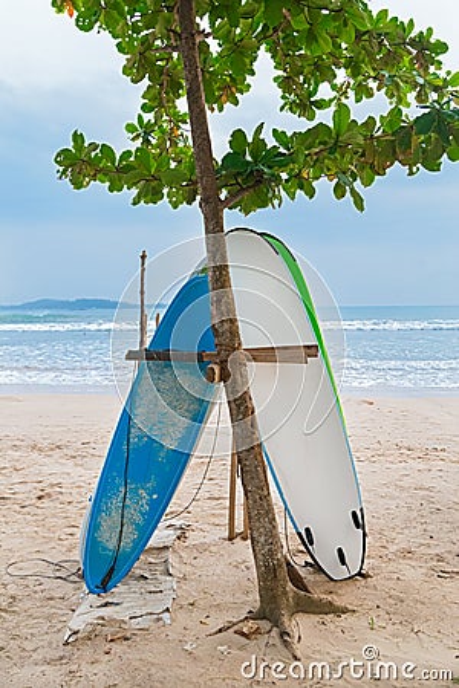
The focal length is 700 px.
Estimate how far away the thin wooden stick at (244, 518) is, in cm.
330.5
